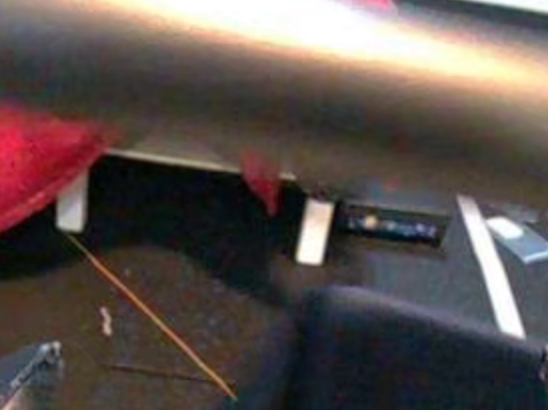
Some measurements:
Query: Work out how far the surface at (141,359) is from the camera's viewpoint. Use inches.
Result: ~47.5 in
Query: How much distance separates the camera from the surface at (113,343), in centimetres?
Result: ~122.6 cm
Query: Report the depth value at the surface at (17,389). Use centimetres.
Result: ~9.2 cm
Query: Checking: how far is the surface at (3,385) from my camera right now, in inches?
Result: ~3.7 in
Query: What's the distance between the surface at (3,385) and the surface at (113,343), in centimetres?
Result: ~116.9 cm
